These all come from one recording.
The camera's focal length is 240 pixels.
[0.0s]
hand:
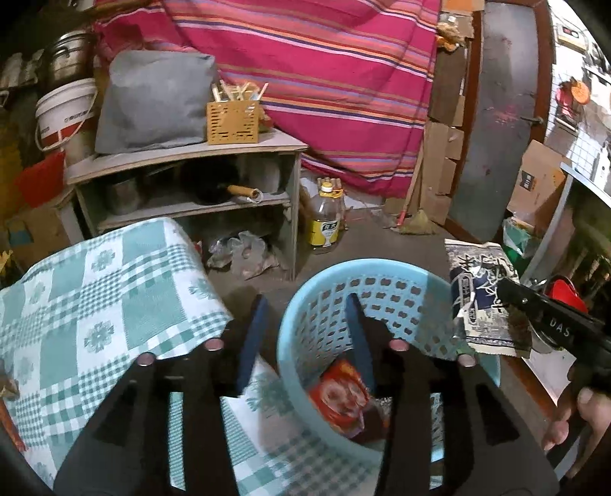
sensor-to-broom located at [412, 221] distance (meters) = 1.379
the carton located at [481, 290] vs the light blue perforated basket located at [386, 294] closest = carton
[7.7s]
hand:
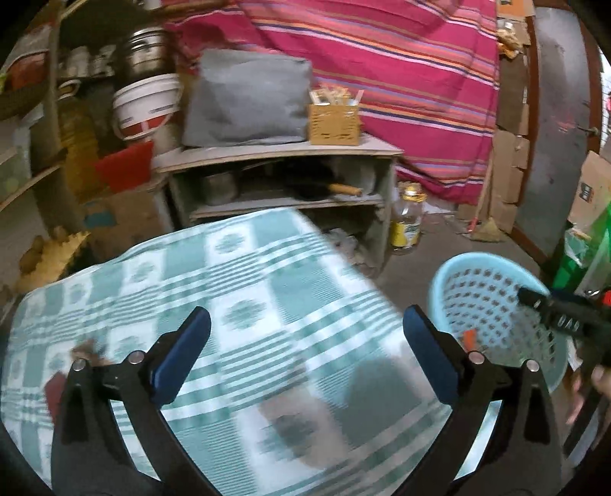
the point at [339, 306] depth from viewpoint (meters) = 0.261
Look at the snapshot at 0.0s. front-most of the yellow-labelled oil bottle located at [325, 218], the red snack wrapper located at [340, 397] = red snack wrapper
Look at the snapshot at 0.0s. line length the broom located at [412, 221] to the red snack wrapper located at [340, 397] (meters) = 1.306
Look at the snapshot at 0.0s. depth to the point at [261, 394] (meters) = 0.162
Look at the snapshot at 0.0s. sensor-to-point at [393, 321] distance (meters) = 0.332
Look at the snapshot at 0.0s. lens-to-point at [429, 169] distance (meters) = 1.365
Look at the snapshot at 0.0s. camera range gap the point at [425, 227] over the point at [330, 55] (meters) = 0.563
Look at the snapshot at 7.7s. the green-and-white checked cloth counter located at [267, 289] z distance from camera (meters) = 0.290
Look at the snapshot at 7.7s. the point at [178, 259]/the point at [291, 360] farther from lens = point at [178, 259]
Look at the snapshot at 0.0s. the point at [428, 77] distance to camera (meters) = 1.032
